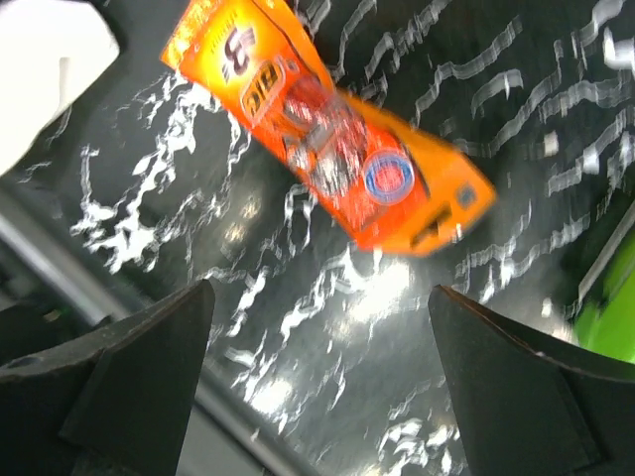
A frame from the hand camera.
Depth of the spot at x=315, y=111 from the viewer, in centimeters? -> approx. 18.8 cm
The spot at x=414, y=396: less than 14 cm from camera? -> no
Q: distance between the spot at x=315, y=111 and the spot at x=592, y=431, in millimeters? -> approx. 165 mm
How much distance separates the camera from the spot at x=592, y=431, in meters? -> approx. 0.059 m
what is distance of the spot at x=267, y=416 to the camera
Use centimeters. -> approx. 28.9 cm
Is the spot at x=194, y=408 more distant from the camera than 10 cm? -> yes
